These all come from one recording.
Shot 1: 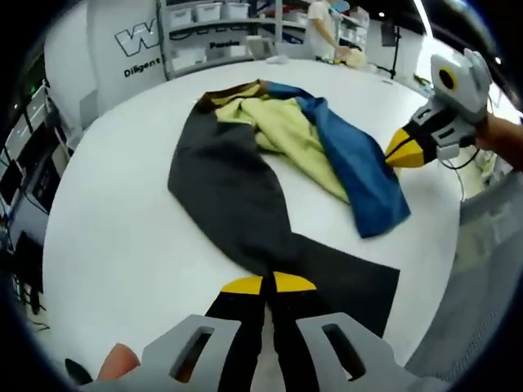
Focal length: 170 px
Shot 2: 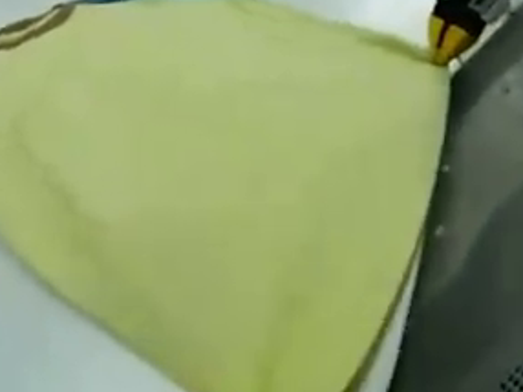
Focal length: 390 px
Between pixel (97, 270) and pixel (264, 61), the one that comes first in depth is pixel (97, 270).
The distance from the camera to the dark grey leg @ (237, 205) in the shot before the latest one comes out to 16 cm.
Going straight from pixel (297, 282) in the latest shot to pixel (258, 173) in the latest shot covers 7 cm.
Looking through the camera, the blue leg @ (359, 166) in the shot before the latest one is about 16 cm away.
